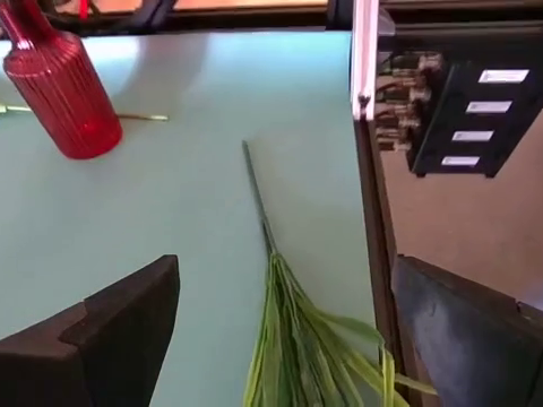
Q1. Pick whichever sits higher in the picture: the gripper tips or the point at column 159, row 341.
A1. the gripper tips

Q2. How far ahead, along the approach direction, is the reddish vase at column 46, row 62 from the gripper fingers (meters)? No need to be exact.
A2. ~0.18 m

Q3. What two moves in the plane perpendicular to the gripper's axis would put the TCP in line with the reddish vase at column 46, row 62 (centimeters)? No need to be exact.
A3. 16 cm to the left, 6 cm up

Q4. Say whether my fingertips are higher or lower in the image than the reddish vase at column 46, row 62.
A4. lower

